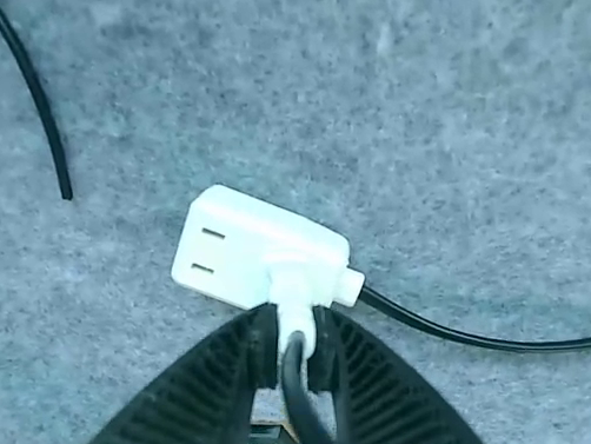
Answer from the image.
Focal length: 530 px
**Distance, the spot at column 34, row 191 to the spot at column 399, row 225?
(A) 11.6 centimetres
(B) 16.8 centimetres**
A

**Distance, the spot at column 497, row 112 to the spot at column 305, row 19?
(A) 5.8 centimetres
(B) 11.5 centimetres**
A

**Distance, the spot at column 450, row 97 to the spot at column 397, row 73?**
1.6 centimetres

